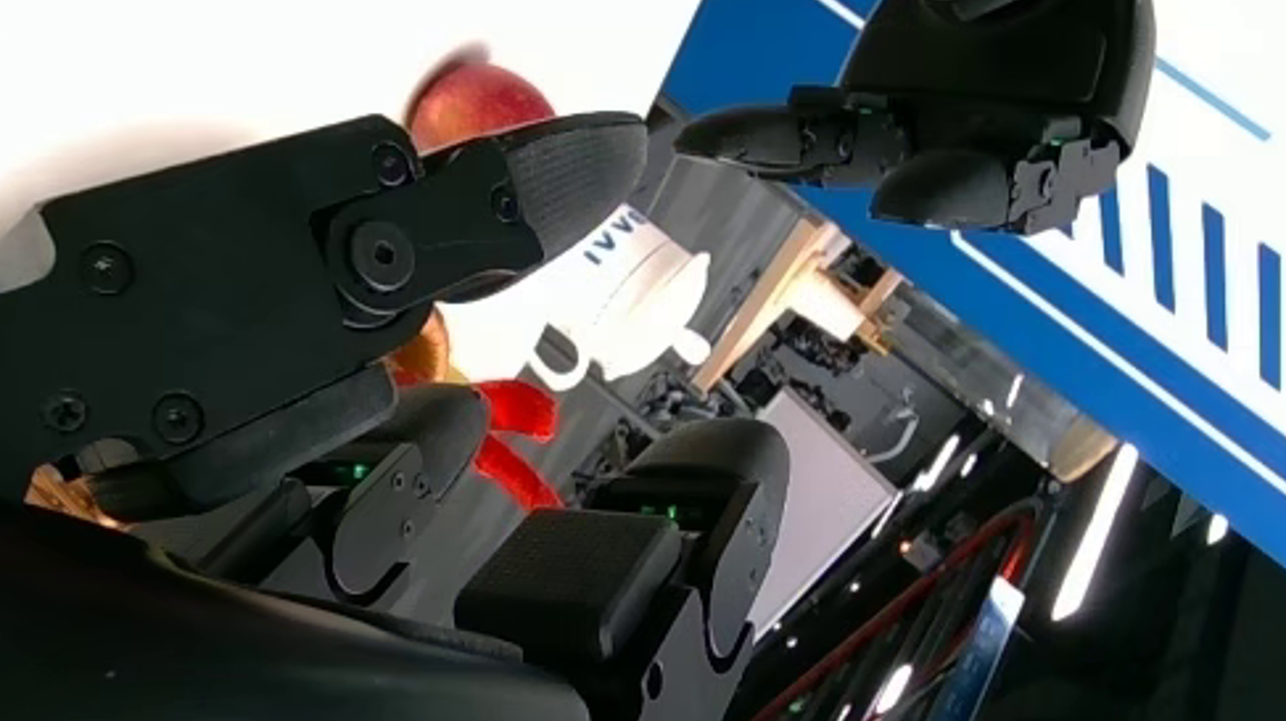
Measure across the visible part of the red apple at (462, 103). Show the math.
Actual size ~ 5.3 cm
Edge pixels: (411, 118), (528, 84)
Size in pixels = sqrt((528 - 411)**2 + (118 - 84)**2) = 122 px
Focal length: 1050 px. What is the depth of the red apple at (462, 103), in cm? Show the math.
Distance = focal length * actual size / size in pixels = 1050 * 5.3 / 122 = 45.6 cm
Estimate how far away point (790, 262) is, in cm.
142.6
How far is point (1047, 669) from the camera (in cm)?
446.9
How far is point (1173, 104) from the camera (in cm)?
98.9
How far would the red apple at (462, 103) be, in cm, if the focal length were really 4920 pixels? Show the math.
Distance = focal length * actual size / size in pixels = 4920 * 5.3 / 122 = 213.7 cm
